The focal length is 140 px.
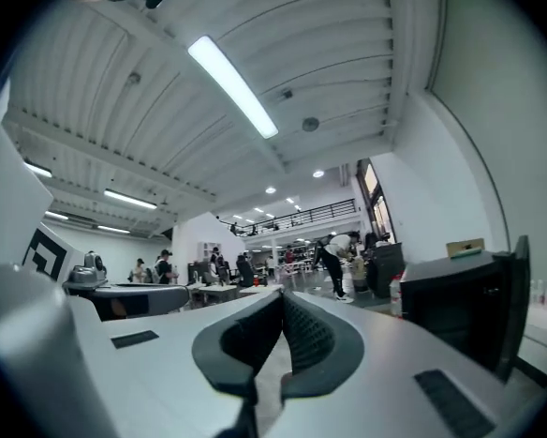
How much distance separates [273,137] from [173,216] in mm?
3854

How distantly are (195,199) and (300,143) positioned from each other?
112.09 inches

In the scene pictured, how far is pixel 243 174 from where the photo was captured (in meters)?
2.893

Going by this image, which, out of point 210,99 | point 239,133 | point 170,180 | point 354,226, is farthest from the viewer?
point 354,226

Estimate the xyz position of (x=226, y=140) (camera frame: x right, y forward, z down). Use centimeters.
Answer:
(-71.5, 192.7, -117.2)

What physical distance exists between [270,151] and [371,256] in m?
2.484

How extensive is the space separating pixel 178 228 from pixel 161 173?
241.2 centimetres

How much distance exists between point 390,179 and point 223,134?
10.908 ft

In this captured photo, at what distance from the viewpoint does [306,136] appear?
2146 millimetres

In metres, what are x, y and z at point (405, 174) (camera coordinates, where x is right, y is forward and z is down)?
(2.238, 1.821, -0.762)

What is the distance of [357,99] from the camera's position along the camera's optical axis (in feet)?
4.772

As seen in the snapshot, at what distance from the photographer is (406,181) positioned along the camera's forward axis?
1.839 meters

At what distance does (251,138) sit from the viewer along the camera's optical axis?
186.2 cm

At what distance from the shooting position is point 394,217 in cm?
261.7

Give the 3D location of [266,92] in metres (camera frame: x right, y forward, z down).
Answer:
(-0.102, 1.372, -1.510)

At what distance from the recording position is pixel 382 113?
1597 millimetres

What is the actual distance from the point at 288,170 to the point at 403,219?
255.1cm

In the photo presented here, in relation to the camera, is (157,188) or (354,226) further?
(354,226)

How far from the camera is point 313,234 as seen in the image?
5.223m

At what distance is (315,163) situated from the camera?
8.525 feet

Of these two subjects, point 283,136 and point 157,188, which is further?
point 157,188

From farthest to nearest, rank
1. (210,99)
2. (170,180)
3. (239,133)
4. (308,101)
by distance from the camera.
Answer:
(170,180) → (239,133) → (308,101) → (210,99)

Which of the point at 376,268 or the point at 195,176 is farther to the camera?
the point at 195,176
